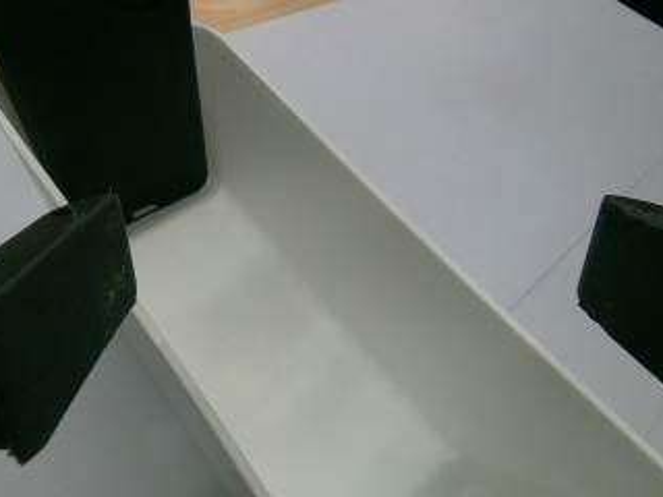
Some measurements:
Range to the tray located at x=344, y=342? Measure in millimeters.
230
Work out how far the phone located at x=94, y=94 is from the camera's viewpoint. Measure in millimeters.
185
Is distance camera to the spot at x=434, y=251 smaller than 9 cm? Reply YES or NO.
NO
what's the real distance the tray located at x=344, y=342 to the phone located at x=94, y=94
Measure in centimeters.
16.0
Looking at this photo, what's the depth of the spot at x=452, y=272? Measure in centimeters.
15.4
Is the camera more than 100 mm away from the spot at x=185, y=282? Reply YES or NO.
YES
